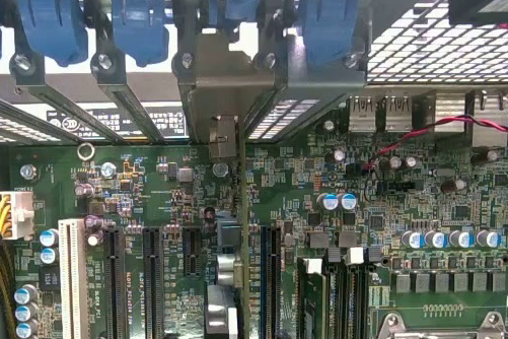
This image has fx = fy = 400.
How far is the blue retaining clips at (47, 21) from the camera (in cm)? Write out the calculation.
Actual size ~ 1.3 cm
Endpoints: (25, 27), (82, 14)
Size in the image = sqrt((82 - 25)**2 + (27 - 14)**2) = 58 px
Depth = focal length * actual size / size in the image = 400 * 1.3 / 58 = 9.0 cm
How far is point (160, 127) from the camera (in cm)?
17.2
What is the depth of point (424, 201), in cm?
21.1
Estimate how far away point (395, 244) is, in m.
0.21
